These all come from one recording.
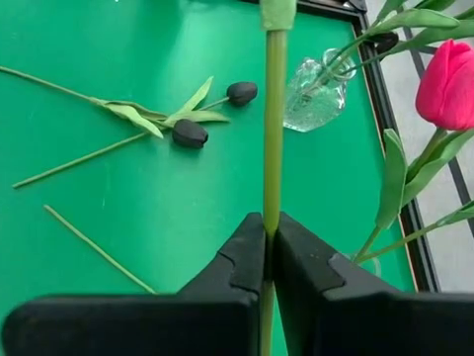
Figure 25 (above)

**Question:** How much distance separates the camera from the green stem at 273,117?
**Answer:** Approximately 8.7 cm.

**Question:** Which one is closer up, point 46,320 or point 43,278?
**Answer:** Point 46,320.

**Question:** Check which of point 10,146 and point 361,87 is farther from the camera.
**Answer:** Point 361,87.

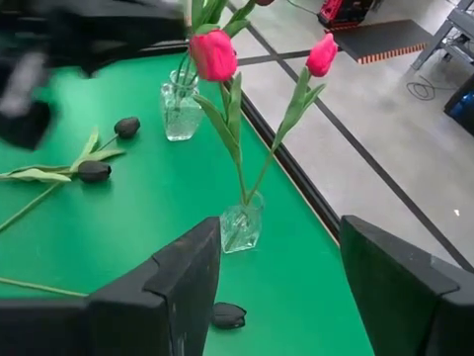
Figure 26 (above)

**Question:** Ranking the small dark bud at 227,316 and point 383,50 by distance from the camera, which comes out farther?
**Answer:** Point 383,50.

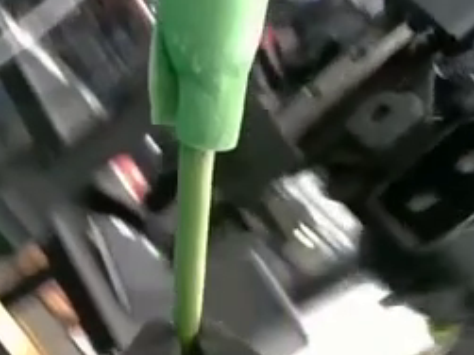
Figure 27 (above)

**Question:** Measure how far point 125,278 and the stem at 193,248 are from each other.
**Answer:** Approximately 93.9 cm.

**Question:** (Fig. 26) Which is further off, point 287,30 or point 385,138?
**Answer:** Point 287,30.

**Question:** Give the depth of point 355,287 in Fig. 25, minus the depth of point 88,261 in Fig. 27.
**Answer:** -87.6 cm.

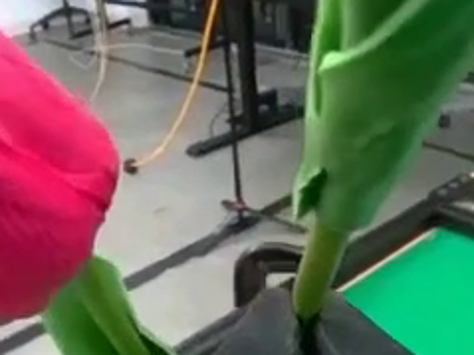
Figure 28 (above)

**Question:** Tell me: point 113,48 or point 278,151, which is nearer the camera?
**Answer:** Point 278,151.

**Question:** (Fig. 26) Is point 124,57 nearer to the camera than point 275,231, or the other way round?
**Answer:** Point 124,57.

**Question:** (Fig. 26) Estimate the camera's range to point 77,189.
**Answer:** Approximately 51.3 cm.

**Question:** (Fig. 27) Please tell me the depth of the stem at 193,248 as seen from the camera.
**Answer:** Approximately 9.4 cm.

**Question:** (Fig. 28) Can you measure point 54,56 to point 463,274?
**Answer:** Approximately 434.7 cm.

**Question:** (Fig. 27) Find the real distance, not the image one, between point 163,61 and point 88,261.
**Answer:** Approximately 88.8 cm.

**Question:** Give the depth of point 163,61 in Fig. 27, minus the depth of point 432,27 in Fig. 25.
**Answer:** -16.5 cm.

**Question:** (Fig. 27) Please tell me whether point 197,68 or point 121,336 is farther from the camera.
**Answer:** Point 121,336.

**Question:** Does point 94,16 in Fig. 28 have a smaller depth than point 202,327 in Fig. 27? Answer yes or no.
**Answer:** No.

